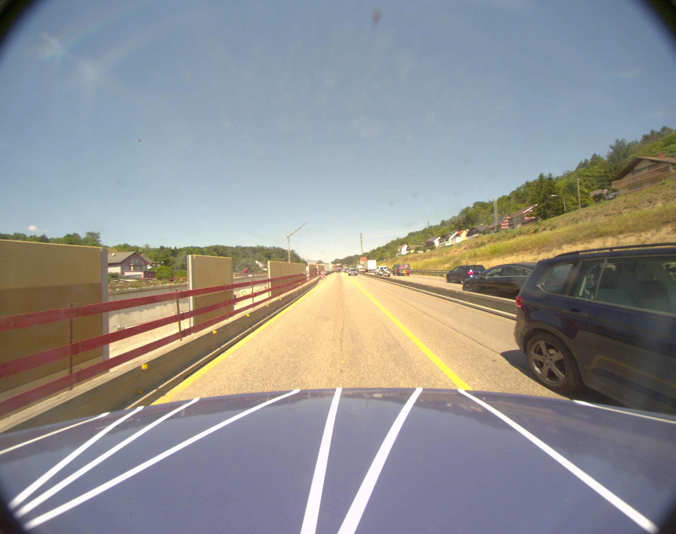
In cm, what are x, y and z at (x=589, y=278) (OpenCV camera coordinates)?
(257, 9, 244)

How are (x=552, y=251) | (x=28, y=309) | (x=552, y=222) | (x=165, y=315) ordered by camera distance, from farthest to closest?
(x=552, y=222)
(x=165, y=315)
(x=552, y=251)
(x=28, y=309)

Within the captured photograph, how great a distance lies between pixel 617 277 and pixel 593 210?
168 feet

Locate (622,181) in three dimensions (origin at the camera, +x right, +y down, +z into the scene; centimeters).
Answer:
(5669, -1759, 4755)

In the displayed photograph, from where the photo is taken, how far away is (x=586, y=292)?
8.14 ft

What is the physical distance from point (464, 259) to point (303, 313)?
112 ft

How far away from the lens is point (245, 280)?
73238 millimetres

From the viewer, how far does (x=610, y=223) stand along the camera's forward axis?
18967mm

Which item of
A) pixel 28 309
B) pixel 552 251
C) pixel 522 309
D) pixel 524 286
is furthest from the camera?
pixel 552 251

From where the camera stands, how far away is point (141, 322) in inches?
1322

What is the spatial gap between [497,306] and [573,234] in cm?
2529

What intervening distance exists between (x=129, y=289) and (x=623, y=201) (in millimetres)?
69844

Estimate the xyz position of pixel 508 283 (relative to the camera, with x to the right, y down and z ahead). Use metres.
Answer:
(2.54, 0.21, 3.56)

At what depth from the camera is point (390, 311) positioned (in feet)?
28.4

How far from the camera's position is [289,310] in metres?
9.58

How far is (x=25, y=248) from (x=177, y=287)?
1676 inches

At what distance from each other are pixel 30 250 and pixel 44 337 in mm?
6282

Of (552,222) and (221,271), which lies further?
(552,222)

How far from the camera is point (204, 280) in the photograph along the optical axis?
47.9 ft

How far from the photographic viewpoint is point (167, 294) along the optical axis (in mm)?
40389

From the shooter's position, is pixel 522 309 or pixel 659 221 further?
pixel 659 221

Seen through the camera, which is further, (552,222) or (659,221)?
(552,222)

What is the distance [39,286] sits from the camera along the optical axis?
6.67 m
